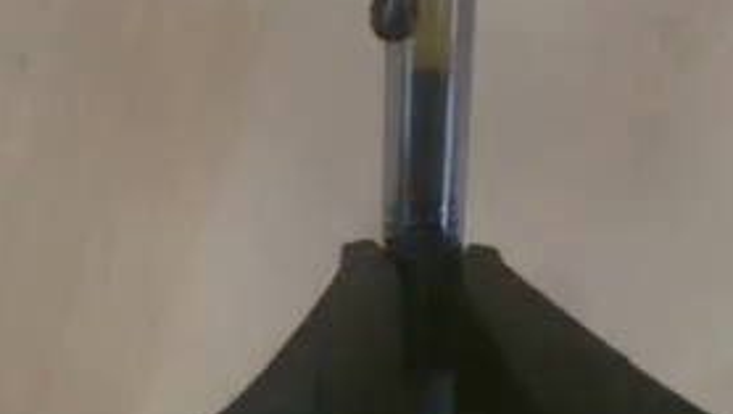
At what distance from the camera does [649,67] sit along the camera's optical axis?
0.136 meters

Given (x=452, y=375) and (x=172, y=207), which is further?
(x=172, y=207)

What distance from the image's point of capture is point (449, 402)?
98mm

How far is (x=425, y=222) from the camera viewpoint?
3.86 inches

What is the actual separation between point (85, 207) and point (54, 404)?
0.040 metres

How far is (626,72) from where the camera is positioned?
137 mm

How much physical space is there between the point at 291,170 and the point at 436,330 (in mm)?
52

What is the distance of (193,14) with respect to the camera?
13.4 cm

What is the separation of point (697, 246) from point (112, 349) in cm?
10.3

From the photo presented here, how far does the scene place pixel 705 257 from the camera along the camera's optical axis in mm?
147

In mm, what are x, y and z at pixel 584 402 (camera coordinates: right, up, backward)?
(17, -16, -70)

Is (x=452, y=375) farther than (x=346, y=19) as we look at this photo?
No

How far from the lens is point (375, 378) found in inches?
2.91

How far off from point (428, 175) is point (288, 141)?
0.049 meters

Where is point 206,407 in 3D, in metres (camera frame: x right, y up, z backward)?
(-0.029, -0.036, -0.158)

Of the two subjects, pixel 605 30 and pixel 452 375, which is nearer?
pixel 452 375

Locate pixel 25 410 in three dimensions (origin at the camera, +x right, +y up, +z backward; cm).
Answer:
(-6.3, -3.8, -15.9)

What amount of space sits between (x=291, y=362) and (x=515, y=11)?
78mm

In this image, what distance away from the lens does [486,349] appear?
0.084 meters

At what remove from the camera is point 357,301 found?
91 mm
